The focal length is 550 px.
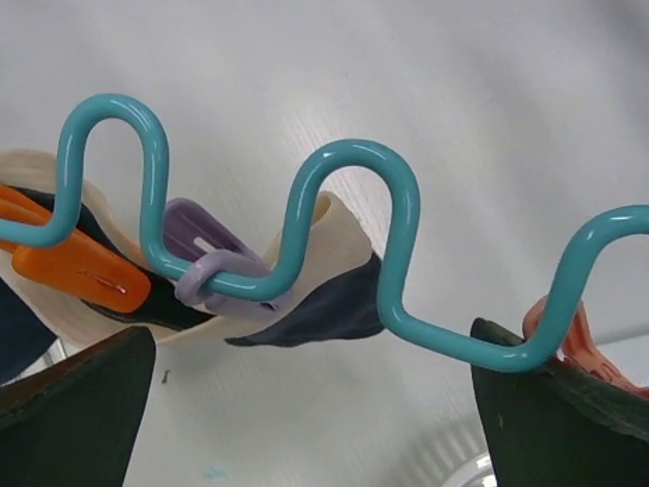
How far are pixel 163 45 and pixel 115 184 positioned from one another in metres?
0.138

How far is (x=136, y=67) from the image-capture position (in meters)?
0.509

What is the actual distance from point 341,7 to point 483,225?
23.5 cm

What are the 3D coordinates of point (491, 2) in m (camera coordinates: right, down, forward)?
(0.149, -0.214, 0.494)

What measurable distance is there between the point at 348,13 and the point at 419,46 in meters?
0.072

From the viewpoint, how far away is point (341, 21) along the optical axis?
1.645 feet

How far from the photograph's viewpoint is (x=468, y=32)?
1.607 ft

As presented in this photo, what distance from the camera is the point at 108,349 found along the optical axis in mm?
120

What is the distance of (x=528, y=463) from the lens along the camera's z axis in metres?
0.103

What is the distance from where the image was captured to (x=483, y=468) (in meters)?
0.331

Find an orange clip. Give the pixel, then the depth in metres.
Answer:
[74,268], 0.143 metres

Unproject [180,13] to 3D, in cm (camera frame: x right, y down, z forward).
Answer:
(-13.3, -21.3, 51.7)

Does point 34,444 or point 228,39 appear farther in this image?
point 228,39

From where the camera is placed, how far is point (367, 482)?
16.37 inches

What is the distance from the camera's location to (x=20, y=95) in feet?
1.685

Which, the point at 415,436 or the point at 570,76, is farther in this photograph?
the point at 570,76

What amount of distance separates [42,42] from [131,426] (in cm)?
50.6

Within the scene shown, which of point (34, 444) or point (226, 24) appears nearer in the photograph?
point (34, 444)

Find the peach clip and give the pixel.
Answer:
(585, 345)

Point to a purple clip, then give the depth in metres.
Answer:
(217,264), 0.107 metres
